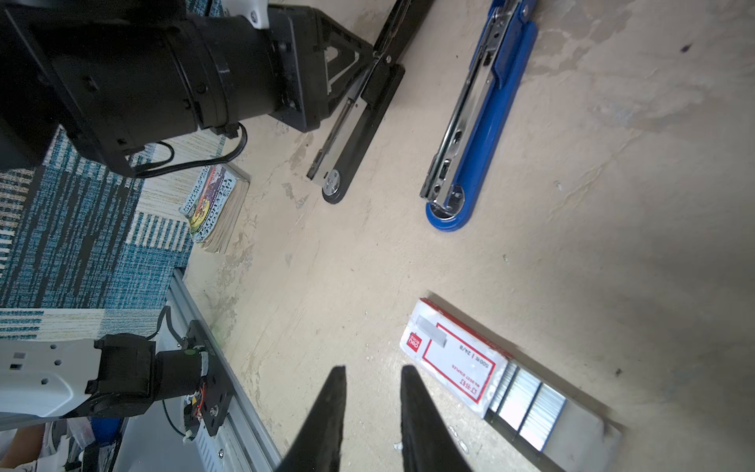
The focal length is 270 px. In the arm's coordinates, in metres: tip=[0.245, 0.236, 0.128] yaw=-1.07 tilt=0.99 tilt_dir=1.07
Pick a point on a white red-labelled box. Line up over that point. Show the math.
White red-labelled box: pixel (462, 359)
Spot straight below the gripper: (472, 357)
Gap right in the picture ≈ -0.006 m
Gap up in the picture ≈ -0.001 m
Picture right, in the arm's axes = (cos(yaw), sin(yaw)) = (cos(-1.07), sin(-1.07)) = (0.480, -0.877)
Picture up, in the arm's axes = (-sin(yaw), cos(yaw)) = (0.877, 0.480)
Move = gap right × picture right + gap up × picture up = -0.006 × (0.480, -0.877) + (-0.001) × (0.877, 0.480) = (-0.004, 0.005) m
Target = tip + move = (0.245, 0.236) + (-0.004, 0.005) = (0.241, 0.241) m
Distance to move = √((-0.004)² + 0.005²) = 0.006 m
Lined up before moving (within 0.02 m)? 0.006 < 0.02, so yes
